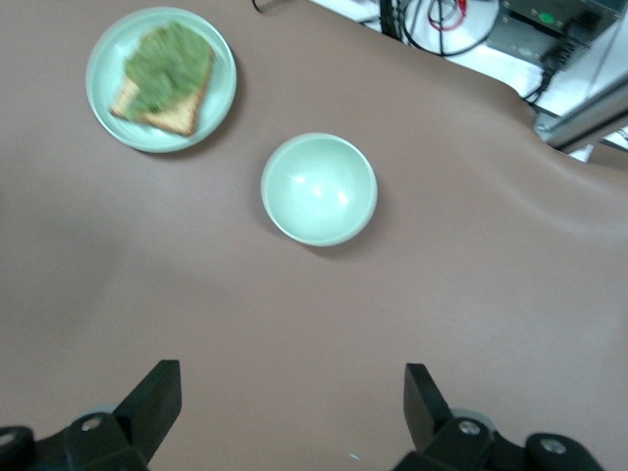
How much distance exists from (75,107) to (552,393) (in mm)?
748

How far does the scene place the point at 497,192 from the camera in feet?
1.66

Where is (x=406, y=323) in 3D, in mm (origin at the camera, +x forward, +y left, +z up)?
(491, -116, -108)

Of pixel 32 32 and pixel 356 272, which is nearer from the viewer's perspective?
pixel 356 272

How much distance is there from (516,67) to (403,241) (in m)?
0.30

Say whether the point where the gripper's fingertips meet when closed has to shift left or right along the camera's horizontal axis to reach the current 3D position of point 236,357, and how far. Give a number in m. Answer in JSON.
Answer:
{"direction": "left", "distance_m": 0.093}

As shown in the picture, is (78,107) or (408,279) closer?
(408,279)

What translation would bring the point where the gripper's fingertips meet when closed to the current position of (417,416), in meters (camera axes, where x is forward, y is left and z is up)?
(-0.035, -0.045, 0.002)

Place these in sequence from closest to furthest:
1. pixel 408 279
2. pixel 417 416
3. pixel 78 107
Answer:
pixel 417 416
pixel 408 279
pixel 78 107

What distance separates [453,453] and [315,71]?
52.4 cm

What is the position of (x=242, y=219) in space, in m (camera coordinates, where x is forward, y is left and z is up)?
(0.509, 0.099, 0.027)

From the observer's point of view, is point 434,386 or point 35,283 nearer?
point 434,386

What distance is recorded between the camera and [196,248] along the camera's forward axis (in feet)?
1.66

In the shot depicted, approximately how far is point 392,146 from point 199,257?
299mm

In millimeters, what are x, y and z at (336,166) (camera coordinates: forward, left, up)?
(495, -25, 95)

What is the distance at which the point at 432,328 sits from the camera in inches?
19.31

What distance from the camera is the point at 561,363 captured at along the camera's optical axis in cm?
48.3

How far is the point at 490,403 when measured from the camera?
0.48m

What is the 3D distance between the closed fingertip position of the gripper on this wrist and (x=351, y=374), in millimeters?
345

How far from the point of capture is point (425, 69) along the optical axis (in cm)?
52.6

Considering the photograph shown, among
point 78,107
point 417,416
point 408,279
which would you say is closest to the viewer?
point 417,416

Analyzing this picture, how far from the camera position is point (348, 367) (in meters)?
0.49

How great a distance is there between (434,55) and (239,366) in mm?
498

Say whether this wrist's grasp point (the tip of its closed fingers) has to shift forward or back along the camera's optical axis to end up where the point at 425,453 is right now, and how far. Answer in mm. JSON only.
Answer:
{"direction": "back", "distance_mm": 77}

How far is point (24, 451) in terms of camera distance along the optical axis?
9.6cm

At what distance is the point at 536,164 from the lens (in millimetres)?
510

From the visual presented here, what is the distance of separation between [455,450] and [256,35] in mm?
571
